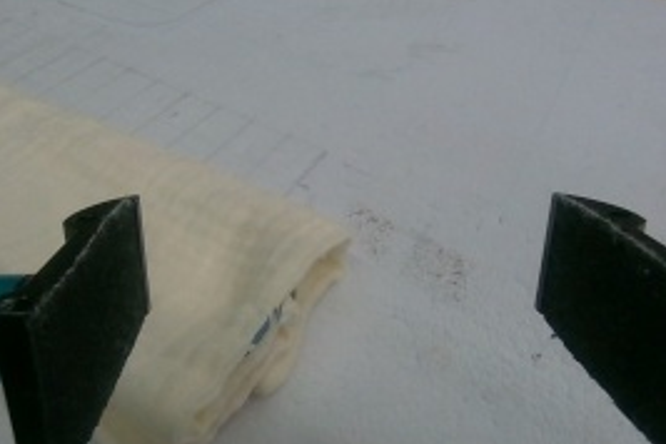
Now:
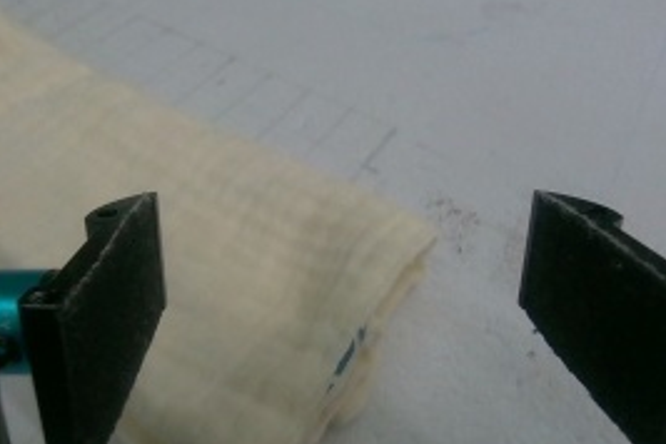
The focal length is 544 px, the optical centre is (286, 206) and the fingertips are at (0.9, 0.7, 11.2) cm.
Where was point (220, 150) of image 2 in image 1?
[171, 170]
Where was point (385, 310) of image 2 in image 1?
[305, 299]
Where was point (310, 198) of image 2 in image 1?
[244, 207]
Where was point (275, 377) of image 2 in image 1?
[203, 347]
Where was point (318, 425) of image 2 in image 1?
[241, 388]
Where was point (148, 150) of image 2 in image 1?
[109, 170]
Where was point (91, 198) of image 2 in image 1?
[58, 209]
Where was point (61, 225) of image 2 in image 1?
[30, 234]
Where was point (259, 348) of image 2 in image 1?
[194, 327]
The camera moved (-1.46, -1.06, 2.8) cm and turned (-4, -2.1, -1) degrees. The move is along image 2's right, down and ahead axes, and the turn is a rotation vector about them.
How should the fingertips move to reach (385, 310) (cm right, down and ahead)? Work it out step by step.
Same point in image 1: (305, 299)
Lens distortion: small
With the camera's turn undone = (305, 299) rotated by (4, 2.1, 1) degrees = (323, 261)
Shift in x = 323 - 385 = -62 px
Pixels from centre = 323 - 286 = 37 px
Depth = (focal length · move right - pixels from centre · move ahead) / shift = (544 · (-1.46) - 37 · 2.8) / (-62) = (-794.24 - 103.6) / (-62) = -897.84 / (-62) = 14.5 cm
Right of the camera = (x - centre x) · depth / focal length = (385 - 286) · 14.5 / 544 = 2.6 cm
Down from the camera = (y - centre y) · depth / focal length = (310 - 206) · 14.5 / 544 = 2.8 cm
Offset = (right, down, depth) - fingertips = (2.6, 2.8, 14.5) - (0.9, 0.7, 11.2) = (1.7, 2.1, 3.3) cm
Between the fingers? no
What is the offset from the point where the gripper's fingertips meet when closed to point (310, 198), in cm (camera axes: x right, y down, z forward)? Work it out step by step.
Same point in image 1: (244, 207)
Lens distortion: small
With the camera's turn undone = (244, 207) rotated by (4, 2.1, 1) degrees = (264, 168)
Shift in x = 264 - 310 = -46 px
Pixels from centre = 264 - 286 = -22 px
Depth = (focal length · move right - pixels from centre · move ahead) / shift = (544 · (-1.46) - (-22) · 2.8) / (-46) = (-794.24 - (-61.6)) / (-46) = -732.64 / (-46) = 15.9 cm
Right of the camera = (x - centre x) · depth / focal length = (310 - 286) · 15.9 / 544 = 0.7 cm
Down from the camera = (y - centre y) · depth / focal length = (198 - 206) · 15.9 / 544 = -0.2 cm
Offset = (right, down, depth) - fingertips = (0.7, -0.2, 15.9) - (0.9, 0.7, 11.2) = (-0.2, -0.9, 4.7) cm
Between the fingers? no
